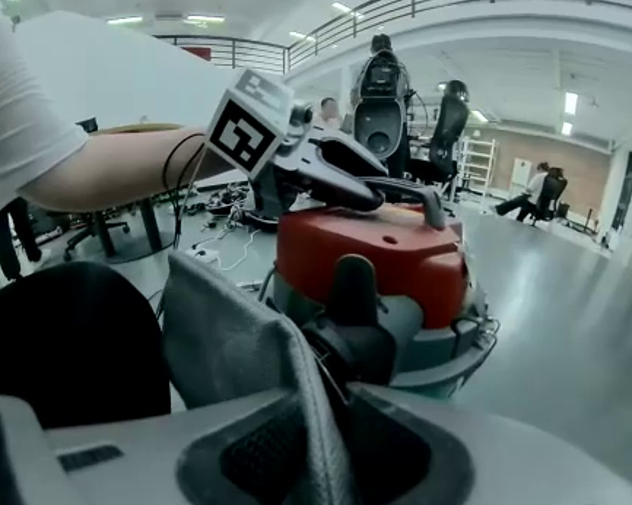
<question>I need to know if the surface at (231, 127) is closer than 30cm to the camera. Return JSON.</question>
<answer>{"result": true}</answer>
<question>Of the surface at (386, 269) and the surface at (261, 86), which lies nearer to the camera? Return JSON.</question>
<answer>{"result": "surface at (386, 269)"}</answer>
<question>Say the depth of the surface at (450, 98). Answer in cm. Return JSON.</question>
<answer>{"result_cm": 140.4}</answer>
<question>checking depth order, the surface at (170, 238) or the surface at (280, 97) nearer the camera? Return JSON.</question>
<answer>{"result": "surface at (280, 97)"}</answer>
<question>At what distance from the camera does the surface at (279, 105) appear in cm? Return JSON.</question>
<answer>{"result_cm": 20.3}</answer>
<question>Determine the distance from the surface at (280, 97) to the surface at (261, 86). Answer in cm. Return JSON.</question>
<answer>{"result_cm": 2.3}</answer>
